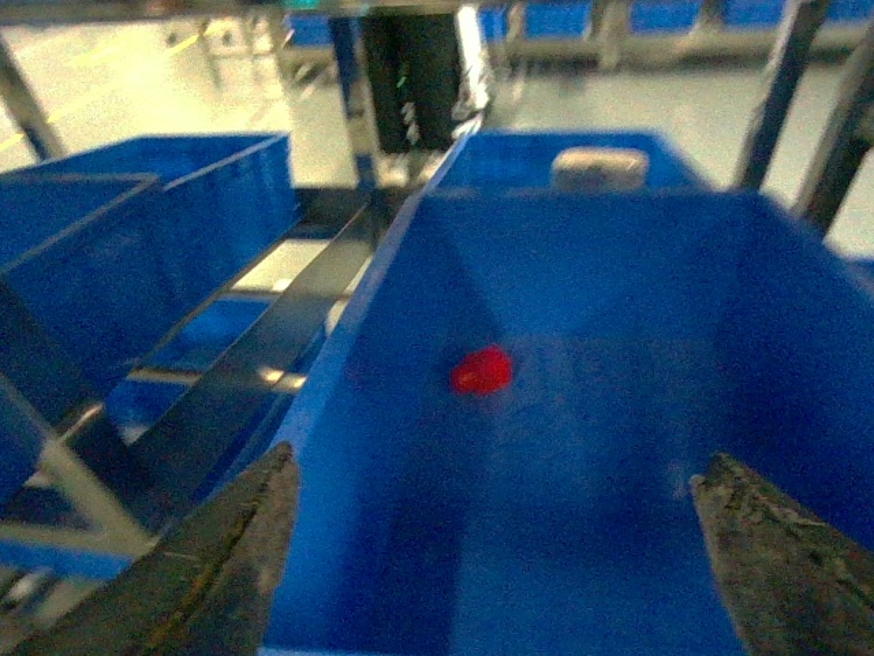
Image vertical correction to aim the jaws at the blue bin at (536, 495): down
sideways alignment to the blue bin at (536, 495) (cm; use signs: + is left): -6
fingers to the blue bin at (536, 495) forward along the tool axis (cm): 25
